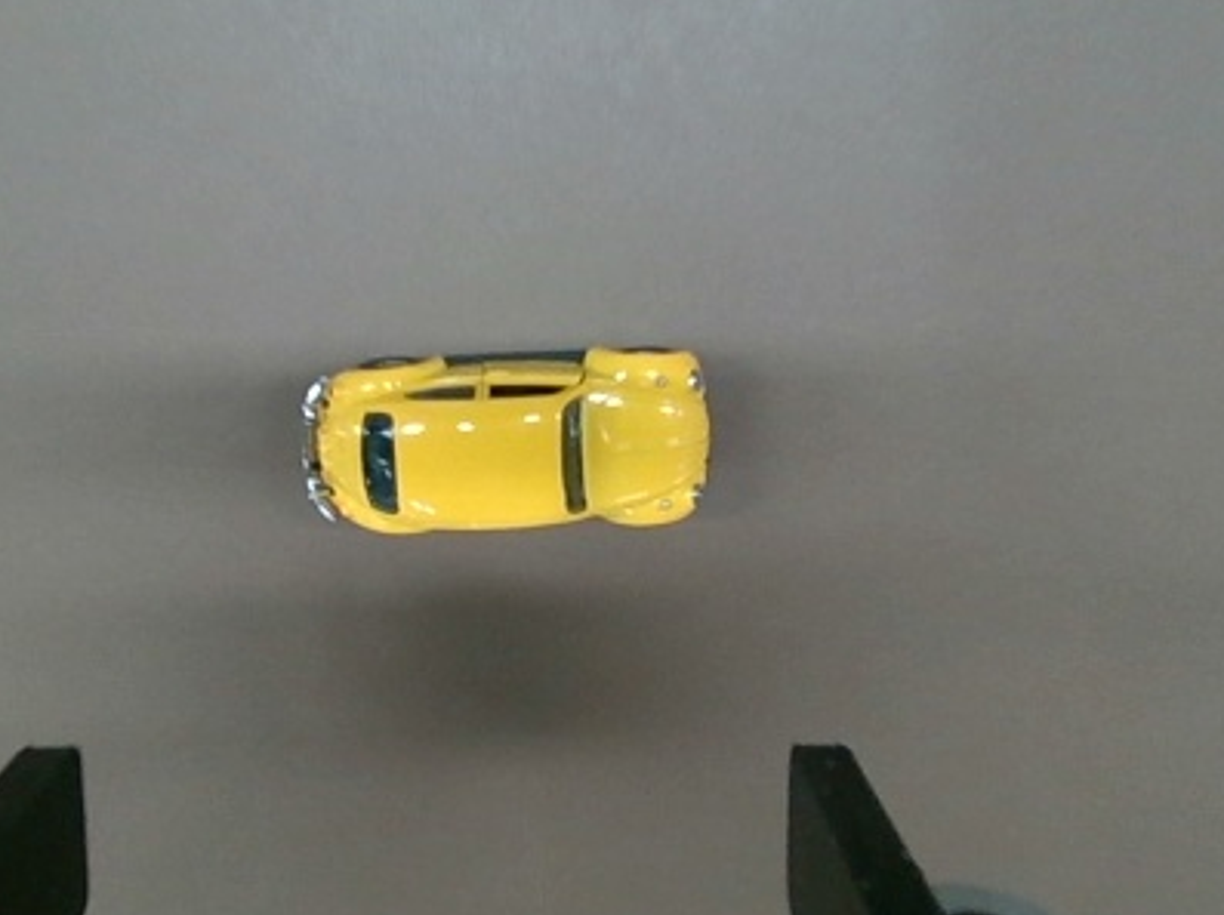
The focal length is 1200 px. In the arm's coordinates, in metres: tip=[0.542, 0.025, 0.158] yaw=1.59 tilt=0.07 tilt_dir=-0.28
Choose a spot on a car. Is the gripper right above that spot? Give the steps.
Car: pixel (507, 442)
Going straight down, the gripper lands at: (484, 484)
Error right in the image ~ 0.005 m
Error up in the image ~ 0.010 m
Image right, in the arm's axes = (cos(yaw), sin(yaw)) = (cos(1.59), sin(1.59)) = (-0.019, 1.000)
Image up, in the arm's axes = (-sin(yaw), cos(yaw)) = (-1.000, -0.019)
Move = error right * image right + error up * image up = 0.005 * (-0.019, 1.000) + 0.010 * (-1.000, -0.019) = (-0.010, 0.005) m
New position = tip + move = (0.542, 0.025) + (-0.010, 0.005) = (0.532, 0.030) m
Length of the move = sqrt((-0.010)**2 + 0.005**2) = 0.011 m
Lined up (within 0.02 m)? 0.011 < 0.02, so yes
